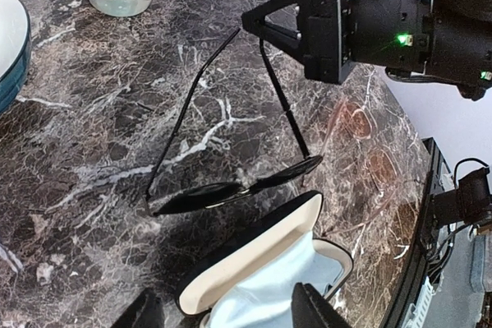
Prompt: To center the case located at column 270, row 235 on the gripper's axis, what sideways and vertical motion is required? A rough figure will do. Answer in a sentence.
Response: It's 4 cm right and 6 cm down in the gripper's frame.

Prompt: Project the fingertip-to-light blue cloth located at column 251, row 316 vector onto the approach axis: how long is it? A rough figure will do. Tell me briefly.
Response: 6 cm from the fingertips.

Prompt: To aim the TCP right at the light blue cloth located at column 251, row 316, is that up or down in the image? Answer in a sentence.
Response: Move down in the image.

